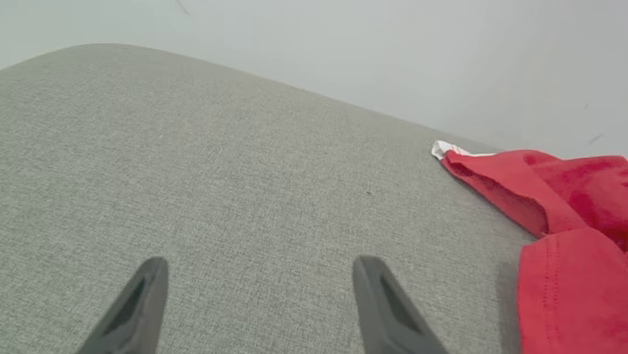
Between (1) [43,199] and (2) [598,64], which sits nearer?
(1) [43,199]

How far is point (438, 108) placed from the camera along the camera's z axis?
61.8 cm

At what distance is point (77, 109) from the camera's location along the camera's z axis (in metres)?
0.31

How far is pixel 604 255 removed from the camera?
24.1 centimetres

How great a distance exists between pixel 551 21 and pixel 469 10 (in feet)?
0.29

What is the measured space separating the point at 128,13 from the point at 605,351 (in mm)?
617

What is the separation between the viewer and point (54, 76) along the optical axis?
0.35 meters

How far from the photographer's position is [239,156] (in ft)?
0.96

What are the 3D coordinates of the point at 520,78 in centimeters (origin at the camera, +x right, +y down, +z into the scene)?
(23.8, -11.3, 59.4)

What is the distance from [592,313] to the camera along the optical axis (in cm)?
21.7

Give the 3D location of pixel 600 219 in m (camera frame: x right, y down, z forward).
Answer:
(0.163, 0.025, 0.288)

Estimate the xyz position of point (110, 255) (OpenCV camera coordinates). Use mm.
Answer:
(-92, 35, 199)

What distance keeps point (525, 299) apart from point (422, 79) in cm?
42.3

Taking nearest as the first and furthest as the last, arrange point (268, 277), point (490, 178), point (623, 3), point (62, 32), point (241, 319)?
1. point (241, 319)
2. point (268, 277)
3. point (490, 178)
4. point (623, 3)
5. point (62, 32)

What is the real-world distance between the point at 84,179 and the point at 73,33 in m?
0.48

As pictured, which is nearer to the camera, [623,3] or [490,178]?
[490,178]

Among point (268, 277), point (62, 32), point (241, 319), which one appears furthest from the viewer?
point (62, 32)

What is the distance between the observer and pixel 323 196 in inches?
10.81

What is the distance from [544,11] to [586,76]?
3.63 inches

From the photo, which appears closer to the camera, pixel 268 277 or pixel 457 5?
pixel 268 277

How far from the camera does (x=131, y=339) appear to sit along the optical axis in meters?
0.08

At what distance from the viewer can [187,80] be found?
390 millimetres

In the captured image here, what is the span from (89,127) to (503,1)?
0.47 meters
